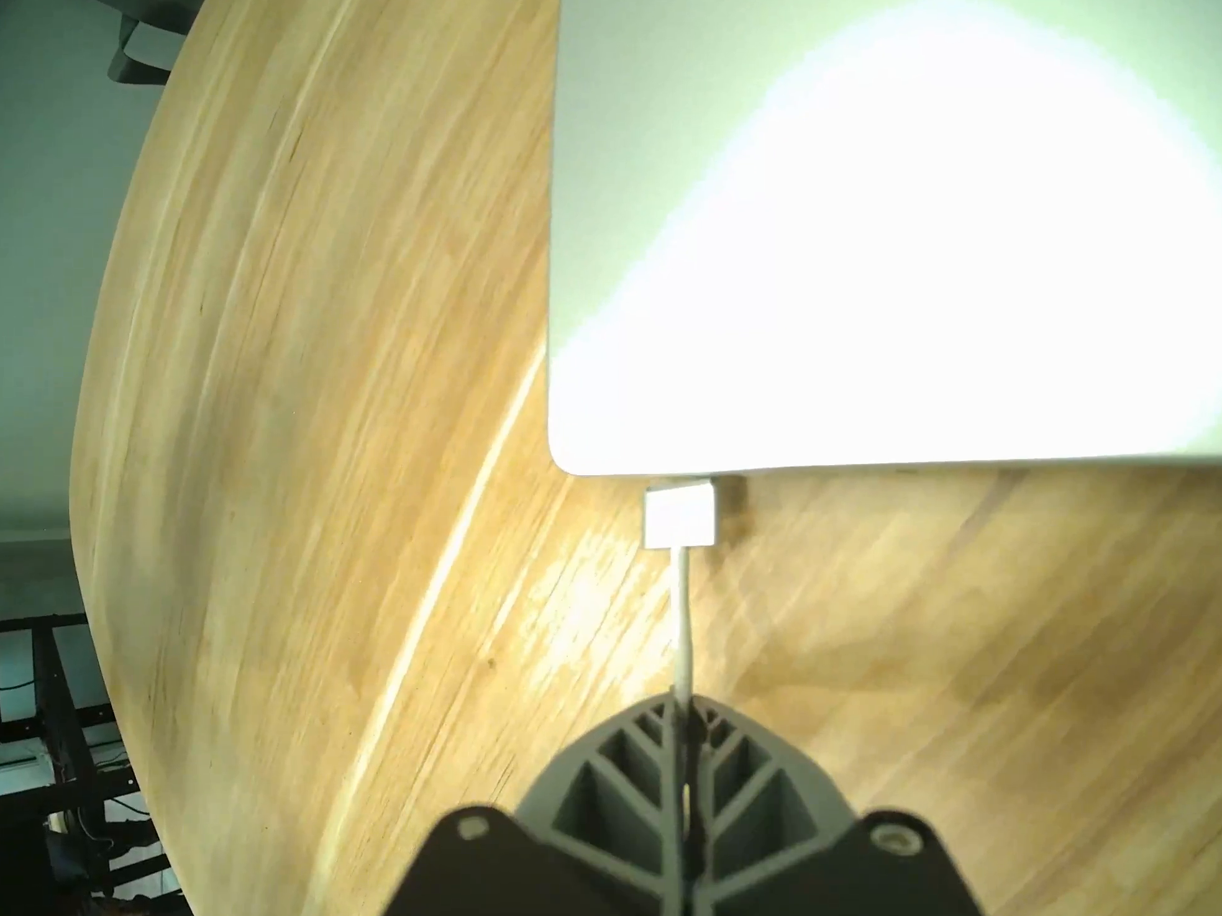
from the camera's view, the small flat connector is, relative to the MacBook, on the left.
The way the small flat connector must go, vertically in the frame, to land at the MacBook is up.
